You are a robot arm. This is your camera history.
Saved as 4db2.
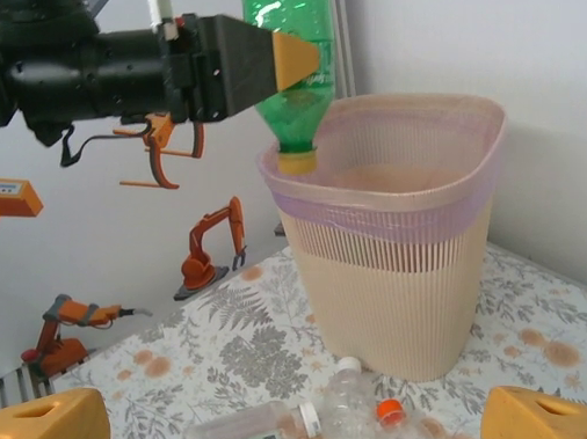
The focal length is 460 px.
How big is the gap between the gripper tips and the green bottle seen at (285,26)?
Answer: 27.0 centimetres.
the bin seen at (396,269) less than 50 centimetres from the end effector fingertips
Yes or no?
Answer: Yes.
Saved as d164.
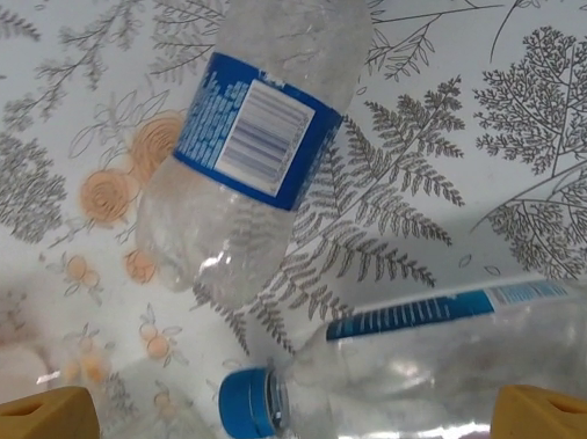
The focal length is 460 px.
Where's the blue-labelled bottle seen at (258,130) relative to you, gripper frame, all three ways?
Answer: 1.2 centimetres to the left; 3.8 centimetres up; 8.9 centimetres forward.
